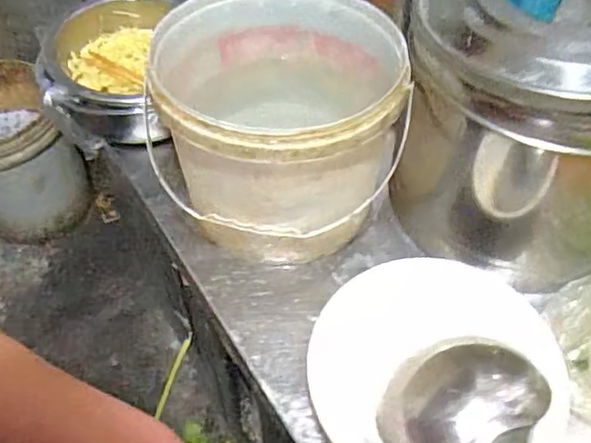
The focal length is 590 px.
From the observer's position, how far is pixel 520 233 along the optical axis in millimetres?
578

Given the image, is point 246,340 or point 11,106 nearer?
point 246,340

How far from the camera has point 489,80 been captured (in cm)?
41.5

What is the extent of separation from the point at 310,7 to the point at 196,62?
0.127 m

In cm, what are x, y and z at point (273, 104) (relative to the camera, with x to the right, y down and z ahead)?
(-2.3, -13.0, 64.5)

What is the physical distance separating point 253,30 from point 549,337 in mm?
411

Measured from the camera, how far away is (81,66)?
0.689 meters

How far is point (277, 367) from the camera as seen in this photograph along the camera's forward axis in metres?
0.526

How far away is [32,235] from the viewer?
5.017 ft

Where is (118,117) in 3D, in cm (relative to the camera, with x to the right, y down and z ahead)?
(-18.7, -11.2, 64.4)

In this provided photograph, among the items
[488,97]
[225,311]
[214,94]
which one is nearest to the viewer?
[488,97]

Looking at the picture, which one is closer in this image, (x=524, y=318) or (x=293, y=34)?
(x=524, y=318)

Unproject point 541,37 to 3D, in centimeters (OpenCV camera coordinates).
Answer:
(18.9, -14.2, 42.6)

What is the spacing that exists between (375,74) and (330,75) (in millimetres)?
61

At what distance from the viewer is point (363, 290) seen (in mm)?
508

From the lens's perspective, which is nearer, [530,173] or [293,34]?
[530,173]

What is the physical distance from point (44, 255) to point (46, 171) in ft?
0.691

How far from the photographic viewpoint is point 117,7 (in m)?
0.726

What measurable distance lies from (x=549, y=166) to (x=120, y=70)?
48.0cm

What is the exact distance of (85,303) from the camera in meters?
1.523

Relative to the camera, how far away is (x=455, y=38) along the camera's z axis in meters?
0.451

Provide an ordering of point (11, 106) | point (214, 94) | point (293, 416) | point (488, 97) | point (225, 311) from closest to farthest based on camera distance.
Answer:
1. point (488, 97)
2. point (293, 416)
3. point (225, 311)
4. point (214, 94)
5. point (11, 106)

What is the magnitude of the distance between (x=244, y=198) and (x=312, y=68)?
196 millimetres
